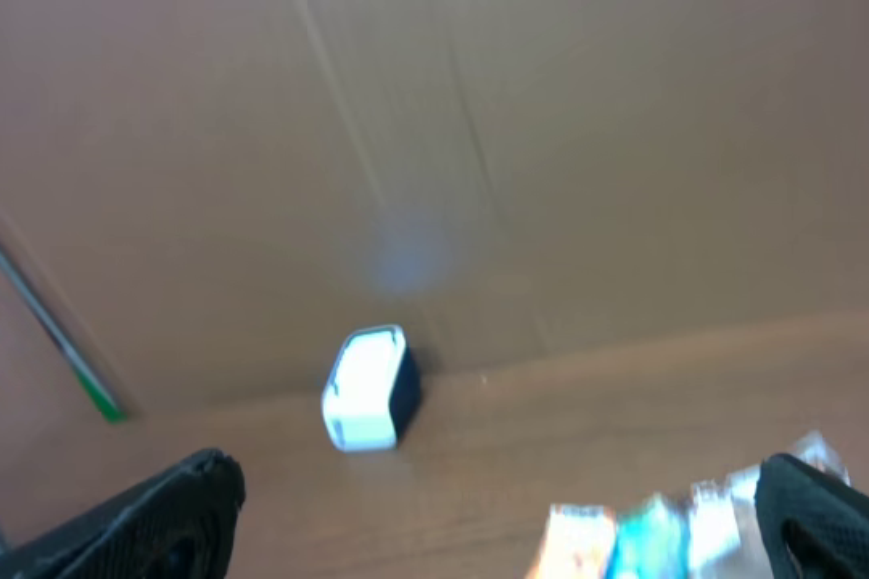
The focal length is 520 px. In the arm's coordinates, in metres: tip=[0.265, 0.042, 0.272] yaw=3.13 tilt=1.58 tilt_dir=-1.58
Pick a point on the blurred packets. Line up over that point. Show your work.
Blurred packets: pixel (675, 531)
Where the gripper would land: below the image
Gap right in the image ~ 0.038 m
Gap up in the image ~ 0.176 m
Image right, in the arm's axes = (cos(yaw), sin(yaw)) = (cos(3.13), sin(3.13)) = (-1.000, 0.012)
Image up, in the arm's axes = (-sin(yaw), cos(yaw)) = (-0.012, -1.000)
Move = gap right * image right + gap up * image up = 0.038 * (-1.000, 0.012) + 0.176 * (-0.012, -1.000) = (-0.040, -0.176) m
Goal = tip + move = (0.265, 0.042) + (-0.040, -0.176) = (0.225, -0.134) m
Distance to move = sqrt((-0.040)**2 + (-0.176)**2) = 0.180 m
Lined up to begin with (within 0.02 m)? 0.180 >= 0.02, so no
